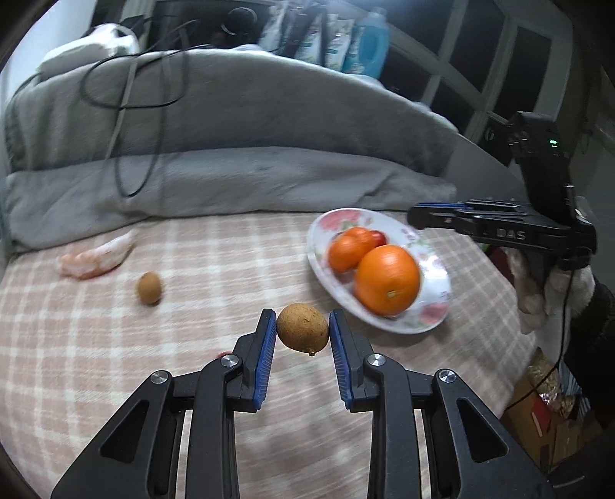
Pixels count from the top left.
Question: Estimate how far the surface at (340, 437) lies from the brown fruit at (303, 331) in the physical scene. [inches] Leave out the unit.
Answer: 4.0

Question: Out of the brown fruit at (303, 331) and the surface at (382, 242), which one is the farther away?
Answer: surface at (382, 242)

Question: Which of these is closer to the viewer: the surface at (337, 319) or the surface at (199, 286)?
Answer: surface at (337, 319)

